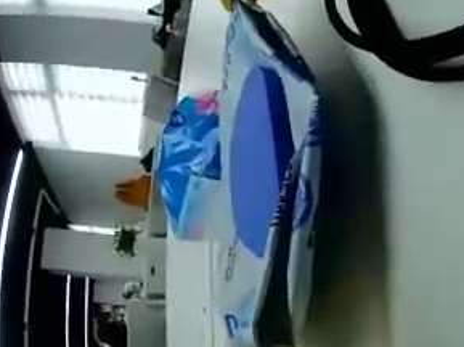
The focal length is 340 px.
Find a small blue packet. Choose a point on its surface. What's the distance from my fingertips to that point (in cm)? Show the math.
Where the fingertips would meet: at (267, 318), depth ≈ 12.4 cm
Small blue packet: at (187, 164), depth ≈ 29.7 cm
Forward = object depth − fingertip depth = 29.7 − 12.4 = 17.3 cm
Right of the fingertips ≈ -7.5 cm
Down from the fingertips ≈ -7.1 cm
Distance = √(forward² + right² + down²) = √(17.3² + (-7.5)² + (-7.1)²) = 20.1 cm
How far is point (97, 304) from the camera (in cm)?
433.8
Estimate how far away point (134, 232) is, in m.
3.381
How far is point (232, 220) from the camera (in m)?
0.199
